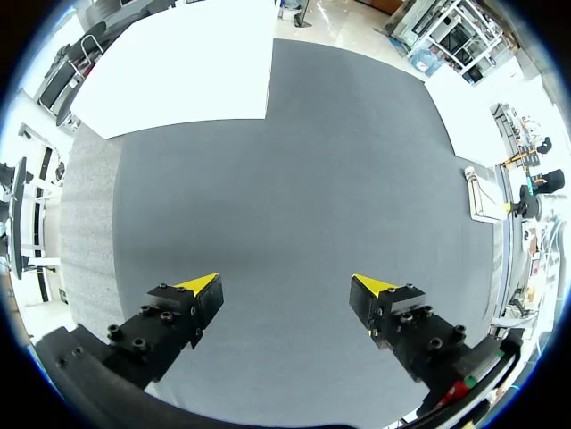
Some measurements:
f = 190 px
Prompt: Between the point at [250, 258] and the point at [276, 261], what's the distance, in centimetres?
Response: Somewhere around 4.0 centimetres.

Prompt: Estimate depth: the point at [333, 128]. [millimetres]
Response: Estimated at 335 millimetres.

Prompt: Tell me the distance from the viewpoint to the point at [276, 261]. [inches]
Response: Maybe 11.2 inches.

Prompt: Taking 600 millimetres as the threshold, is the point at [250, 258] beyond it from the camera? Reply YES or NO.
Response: NO

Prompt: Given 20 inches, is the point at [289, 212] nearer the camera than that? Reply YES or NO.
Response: YES

